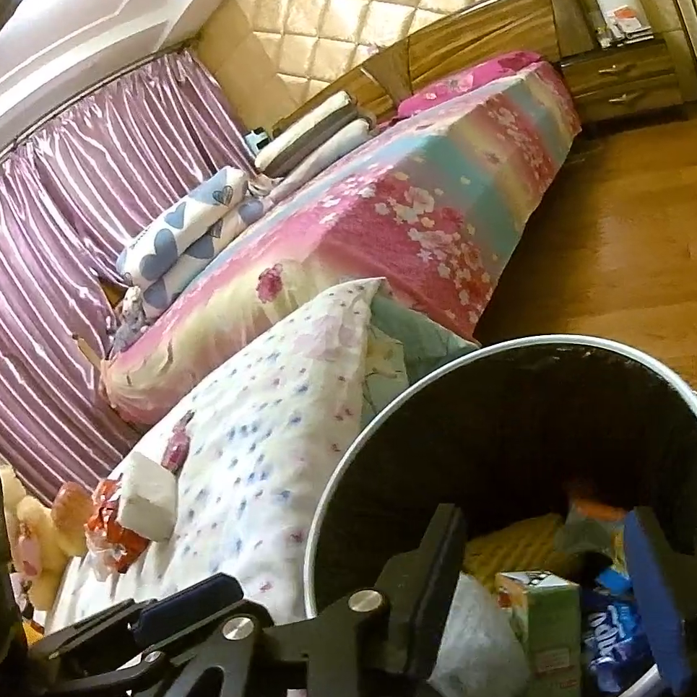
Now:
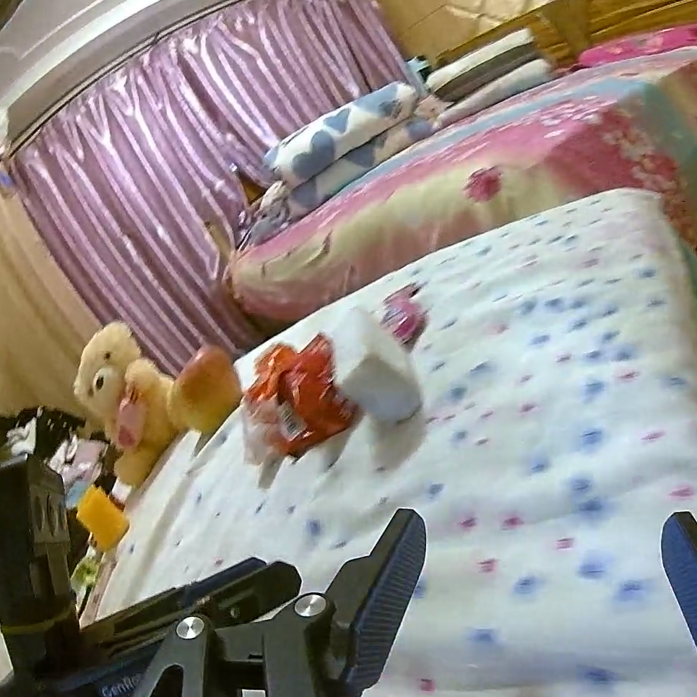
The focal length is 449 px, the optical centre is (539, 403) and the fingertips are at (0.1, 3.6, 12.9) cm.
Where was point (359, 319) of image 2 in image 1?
[136, 460]
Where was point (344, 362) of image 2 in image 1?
[122, 501]
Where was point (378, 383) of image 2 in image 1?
[142, 515]
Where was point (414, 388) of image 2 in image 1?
[172, 511]
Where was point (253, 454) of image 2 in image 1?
[100, 574]
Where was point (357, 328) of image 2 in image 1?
[130, 471]
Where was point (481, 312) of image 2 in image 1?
[212, 440]
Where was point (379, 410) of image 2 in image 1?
[149, 534]
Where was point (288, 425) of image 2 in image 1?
[114, 548]
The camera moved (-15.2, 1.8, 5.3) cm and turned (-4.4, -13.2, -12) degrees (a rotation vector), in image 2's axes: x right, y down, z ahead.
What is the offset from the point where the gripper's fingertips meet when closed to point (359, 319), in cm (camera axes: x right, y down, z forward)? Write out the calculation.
Match in image 1: (136, 460)
Lens distortion: too large to triangulate
Depth by eye ≈ 25.9 cm
Right of the camera ≈ -11.2 cm
Down from the camera ≈ -5.2 cm
Offset = (right, down, depth) - fingertips = (-11.2, -5.2, 25.9) - (0.1, 3.6, 12.9) = (-11.3, -8.8, 13.0) cm
Would the fingertips close on that exact spot? no
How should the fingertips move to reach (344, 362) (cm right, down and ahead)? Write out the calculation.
Match in image 1: (122, 501)
Lens distortion: too large to triangulate
Depth by eye ≈ 22.9 cm
Right of the camera ≈ -10.7 cm
Down from the camera ≈ -2.2 cm
Offset = (right, down, depth) - fingertips = (-10.7, -2.2, 22.9) - (0.1, 3.6, 12.9) = (-10.8, -5.8, 10.0) cm
Would the fingertips close on that exact spot? no
